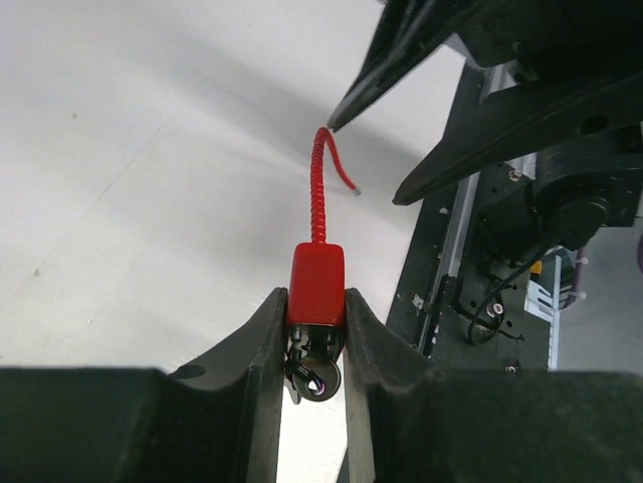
1. Need the closer of the spot at pixel (496, 431) and the spot at pixel (37, 218) to the camera.
The spot at pixel (496, 431)
2. is the spot at pixel (616, 296) closer than 59 cm to the camera
True or false?
True
3. Does the camera see the spot at pixel (244, 77) at a greater distance than the spot at pixel (585, 28)? True or false?
True
4. Check which of the spot at pixel (197, 275) and the spot at pixel (143, 390) is farther from the camera.
The spot at pixel (197, 275)
